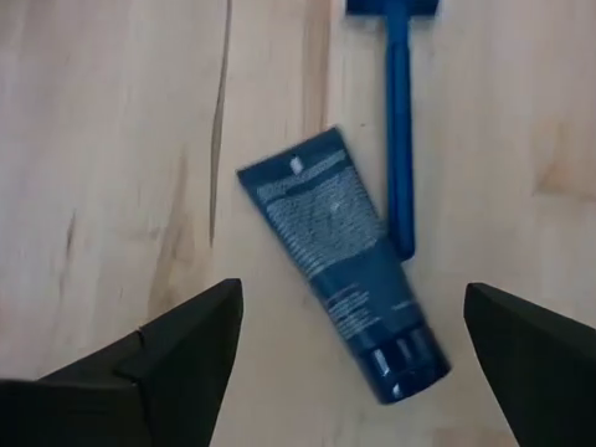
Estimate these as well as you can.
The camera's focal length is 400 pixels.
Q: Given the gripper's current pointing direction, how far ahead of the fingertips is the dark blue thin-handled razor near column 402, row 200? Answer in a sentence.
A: Only counting the approach direction, the dark blue thin-handled razor near column 402, row 200 is forward of the fingertip plane by 0.06 meters.
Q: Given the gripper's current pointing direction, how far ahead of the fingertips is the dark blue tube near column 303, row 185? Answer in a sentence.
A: Only counting the approach direction, the dark blue tube near column 303, row 185 is forward of the fingertip plane by 0.06 meters.
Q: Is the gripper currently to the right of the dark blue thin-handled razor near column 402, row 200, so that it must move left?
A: no
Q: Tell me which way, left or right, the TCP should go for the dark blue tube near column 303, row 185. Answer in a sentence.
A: The dark blue tube near column 303, row 185 is positioned to the gripper's left.
